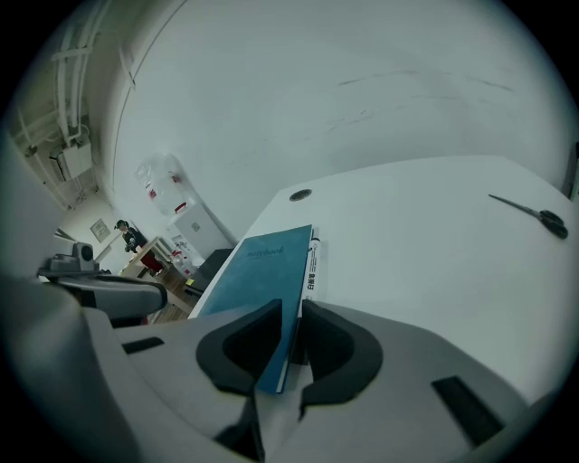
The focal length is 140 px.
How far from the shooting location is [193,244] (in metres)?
0.883

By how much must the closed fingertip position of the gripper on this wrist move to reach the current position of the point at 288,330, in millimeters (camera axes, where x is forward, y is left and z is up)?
(11, -5, -45)

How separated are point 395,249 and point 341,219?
0.342ft

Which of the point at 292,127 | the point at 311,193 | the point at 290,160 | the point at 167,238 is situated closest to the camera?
the point at 311,193

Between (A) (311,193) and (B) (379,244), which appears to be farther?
(A) (311,193)

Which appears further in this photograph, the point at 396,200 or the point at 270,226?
the point at 270,226

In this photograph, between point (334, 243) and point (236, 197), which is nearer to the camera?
point (334, 243)

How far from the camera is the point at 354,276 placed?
0.140 metres

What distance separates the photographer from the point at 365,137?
0.460 metres

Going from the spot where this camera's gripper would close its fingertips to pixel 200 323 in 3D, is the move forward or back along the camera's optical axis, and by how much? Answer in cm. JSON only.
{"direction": "back", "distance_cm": 5.1}

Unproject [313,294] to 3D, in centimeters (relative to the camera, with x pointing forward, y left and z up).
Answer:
(13.0, -2.3, -6.4)

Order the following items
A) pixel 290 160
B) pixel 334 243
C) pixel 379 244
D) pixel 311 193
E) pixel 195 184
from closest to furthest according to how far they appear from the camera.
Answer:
pixel 379 244 → pixel 334 243 → pixel 311 193 → pixel 290 160 → pixel 195 184

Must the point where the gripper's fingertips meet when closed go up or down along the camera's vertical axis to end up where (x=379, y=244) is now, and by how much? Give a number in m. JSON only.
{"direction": "up", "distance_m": 0.036}

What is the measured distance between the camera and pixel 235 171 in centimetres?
73.4

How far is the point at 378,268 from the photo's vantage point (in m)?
0.134

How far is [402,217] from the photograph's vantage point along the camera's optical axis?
172 mm

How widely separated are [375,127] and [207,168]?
957 mm

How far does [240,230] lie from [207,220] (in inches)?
11.28

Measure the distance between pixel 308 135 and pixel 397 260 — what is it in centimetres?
60.4

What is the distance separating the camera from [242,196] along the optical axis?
32.68 inches

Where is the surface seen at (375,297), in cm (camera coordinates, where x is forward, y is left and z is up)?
(11.2, -8.2, -6.4)

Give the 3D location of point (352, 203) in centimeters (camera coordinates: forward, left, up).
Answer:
(25.1, -12.0, 5.3)

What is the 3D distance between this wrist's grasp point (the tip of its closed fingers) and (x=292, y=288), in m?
0.038

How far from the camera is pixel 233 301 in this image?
0.157 meters

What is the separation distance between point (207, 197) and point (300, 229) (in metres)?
0.989

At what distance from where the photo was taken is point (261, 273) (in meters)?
0.179

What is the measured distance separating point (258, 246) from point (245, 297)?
101 mm
